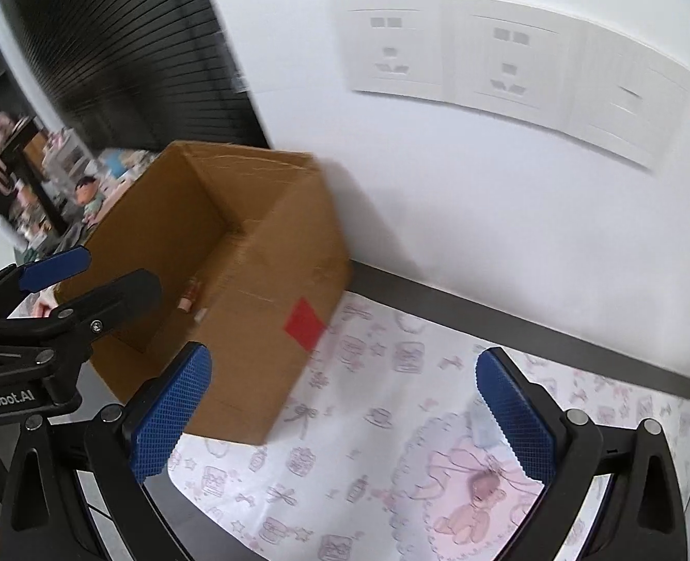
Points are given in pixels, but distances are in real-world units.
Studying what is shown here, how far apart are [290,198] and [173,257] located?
1.001 feet

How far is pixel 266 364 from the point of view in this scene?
0.335 meters

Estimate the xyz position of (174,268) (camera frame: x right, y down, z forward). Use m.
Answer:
(-0.288, -0.018, 0.483)

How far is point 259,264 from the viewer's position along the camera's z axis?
0.906 ft

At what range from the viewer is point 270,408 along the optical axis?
1.232 ft

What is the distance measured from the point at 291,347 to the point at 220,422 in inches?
5.00

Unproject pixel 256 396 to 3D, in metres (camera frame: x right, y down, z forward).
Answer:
(-0.101, 0.134, 0.338)

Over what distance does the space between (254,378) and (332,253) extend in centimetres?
17.6

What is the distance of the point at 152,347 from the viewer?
0.457 metres

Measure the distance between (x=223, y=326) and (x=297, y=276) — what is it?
10.7 cm

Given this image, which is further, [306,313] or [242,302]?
[306,313]

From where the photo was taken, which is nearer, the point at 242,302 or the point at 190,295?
the point at 242,302

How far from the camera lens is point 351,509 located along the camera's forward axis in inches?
13.00

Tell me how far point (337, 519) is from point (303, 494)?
2.21 inches

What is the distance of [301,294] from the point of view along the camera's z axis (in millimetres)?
356

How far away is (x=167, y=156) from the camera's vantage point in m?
0.401

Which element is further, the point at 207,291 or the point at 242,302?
the point at 207,291

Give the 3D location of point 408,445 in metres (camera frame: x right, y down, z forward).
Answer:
(0.082, 0.216, 0.371)

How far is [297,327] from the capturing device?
0.374 meters

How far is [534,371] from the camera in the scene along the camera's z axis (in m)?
0.362

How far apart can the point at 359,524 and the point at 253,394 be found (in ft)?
0.721
